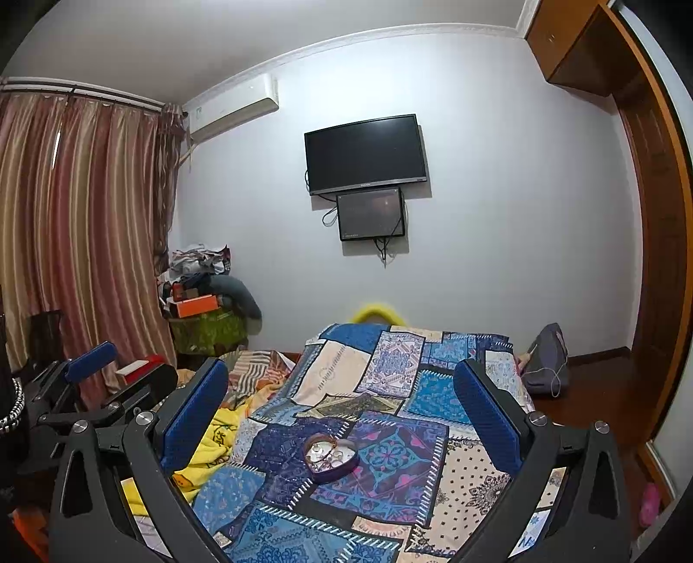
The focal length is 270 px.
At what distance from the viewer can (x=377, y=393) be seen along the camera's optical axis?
73.2 centimetres

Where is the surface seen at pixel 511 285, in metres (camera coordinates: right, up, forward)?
(1.065, 0.006, 1.394)

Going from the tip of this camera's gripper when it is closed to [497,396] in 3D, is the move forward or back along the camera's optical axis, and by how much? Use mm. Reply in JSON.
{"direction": "back", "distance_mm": 53}

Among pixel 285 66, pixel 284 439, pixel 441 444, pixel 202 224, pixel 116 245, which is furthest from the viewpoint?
pixel 202 224

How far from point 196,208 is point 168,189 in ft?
1.138

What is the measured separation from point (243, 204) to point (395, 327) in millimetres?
1476

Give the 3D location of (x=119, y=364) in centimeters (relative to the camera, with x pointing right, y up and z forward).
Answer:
(-149.4, -53.6, 131.9)

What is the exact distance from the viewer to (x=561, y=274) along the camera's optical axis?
49.62 inches

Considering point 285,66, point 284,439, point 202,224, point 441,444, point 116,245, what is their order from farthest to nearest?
point 202,224 > point 285,66 > point 116,245 > point 284,439 > point 441,444

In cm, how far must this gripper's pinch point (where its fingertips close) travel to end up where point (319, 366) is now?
75.2

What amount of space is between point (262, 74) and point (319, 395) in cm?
208.4

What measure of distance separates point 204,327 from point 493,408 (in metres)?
1.787

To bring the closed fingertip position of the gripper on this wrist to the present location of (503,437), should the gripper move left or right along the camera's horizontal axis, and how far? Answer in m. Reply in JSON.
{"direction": "right", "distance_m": 0.052}

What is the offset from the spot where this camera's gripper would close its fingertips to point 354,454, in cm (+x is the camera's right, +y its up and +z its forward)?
(2.9, -26.0, 27.6)

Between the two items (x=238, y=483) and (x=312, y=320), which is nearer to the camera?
(x=238, y=483)

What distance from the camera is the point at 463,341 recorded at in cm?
87.9

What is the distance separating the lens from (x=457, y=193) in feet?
4.614

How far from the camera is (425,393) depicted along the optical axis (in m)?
0.717

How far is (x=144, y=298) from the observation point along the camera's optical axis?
1.588 m

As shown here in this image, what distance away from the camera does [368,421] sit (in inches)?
20.62

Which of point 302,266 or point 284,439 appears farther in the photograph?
point 302,266

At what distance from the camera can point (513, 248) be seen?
4.436 ft

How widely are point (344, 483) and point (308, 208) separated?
1600 millimetres

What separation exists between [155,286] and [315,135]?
5.181ft

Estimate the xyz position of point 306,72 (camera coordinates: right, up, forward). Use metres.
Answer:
(-0.234, 1.590, 1.504)

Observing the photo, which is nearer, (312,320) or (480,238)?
(480,238)

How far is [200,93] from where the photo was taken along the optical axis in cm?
172.1
